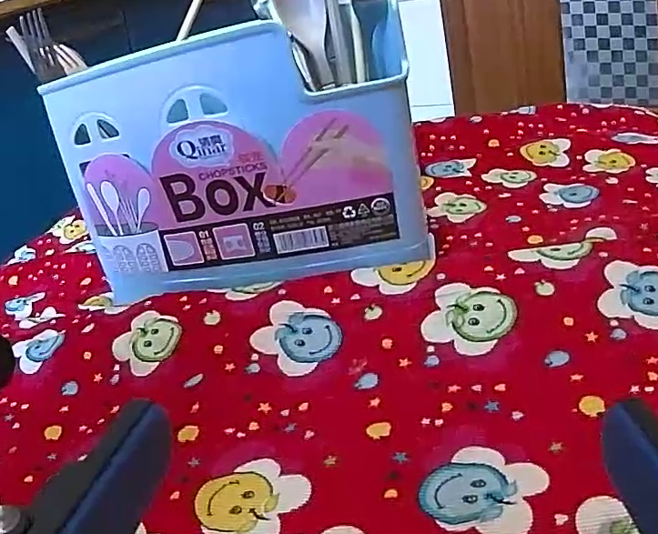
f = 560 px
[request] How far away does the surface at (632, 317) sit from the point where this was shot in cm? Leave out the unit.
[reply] 19.9
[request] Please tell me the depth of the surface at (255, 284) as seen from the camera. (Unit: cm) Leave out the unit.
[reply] 27.7
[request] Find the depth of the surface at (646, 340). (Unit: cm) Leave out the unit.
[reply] 18.6
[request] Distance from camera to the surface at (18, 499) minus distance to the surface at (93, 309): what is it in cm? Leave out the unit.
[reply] -13.6
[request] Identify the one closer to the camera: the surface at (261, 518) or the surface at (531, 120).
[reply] surface at (261, 518)
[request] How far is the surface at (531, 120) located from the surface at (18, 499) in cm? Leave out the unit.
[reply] 44.1
